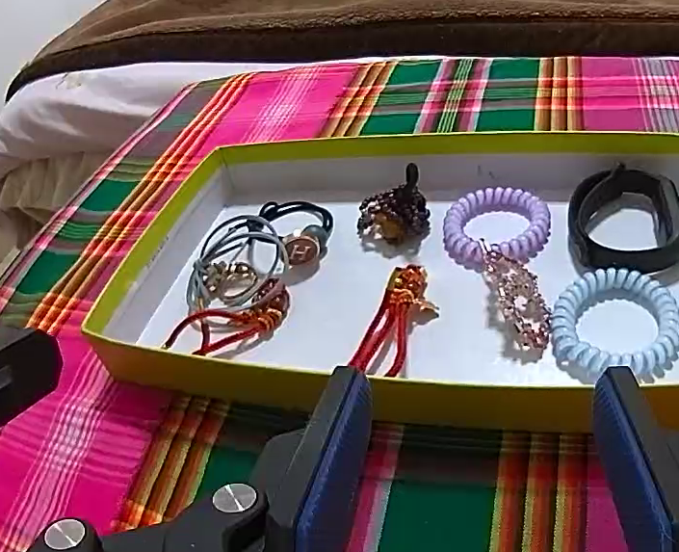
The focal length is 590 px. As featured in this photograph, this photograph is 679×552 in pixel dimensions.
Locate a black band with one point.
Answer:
(629, 220)

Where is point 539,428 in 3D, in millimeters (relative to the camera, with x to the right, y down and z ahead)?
(68, 54, 195)

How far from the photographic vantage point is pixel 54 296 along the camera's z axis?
33.5 cm

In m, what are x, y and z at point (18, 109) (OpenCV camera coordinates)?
(-0.466, -0.217, 0.728)

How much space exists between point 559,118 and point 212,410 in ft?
0.87

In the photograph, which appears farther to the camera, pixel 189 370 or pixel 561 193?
pixel 561 193

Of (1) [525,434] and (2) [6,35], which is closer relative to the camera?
(1) [525,434]

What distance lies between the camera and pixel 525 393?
0.18 meters

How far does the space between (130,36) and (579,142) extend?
63.8 centimetres

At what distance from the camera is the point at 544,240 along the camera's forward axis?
0.859ft

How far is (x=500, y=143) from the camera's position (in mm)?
288

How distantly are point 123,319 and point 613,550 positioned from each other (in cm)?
23.3

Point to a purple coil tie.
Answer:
(497, 220)

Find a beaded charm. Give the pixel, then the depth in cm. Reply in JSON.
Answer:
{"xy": [393, 212], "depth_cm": 27.9}

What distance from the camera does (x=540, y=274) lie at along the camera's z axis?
251 millimetres

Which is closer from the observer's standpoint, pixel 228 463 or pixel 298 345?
pixel 228 463

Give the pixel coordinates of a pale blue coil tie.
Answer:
(614, 326)

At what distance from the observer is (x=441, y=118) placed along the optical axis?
0.37 meters

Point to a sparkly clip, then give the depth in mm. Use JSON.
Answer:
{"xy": [518, 297], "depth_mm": 240}

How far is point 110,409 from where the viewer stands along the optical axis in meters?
0.26

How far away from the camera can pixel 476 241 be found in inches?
10.42

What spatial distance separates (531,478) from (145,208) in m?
0.30
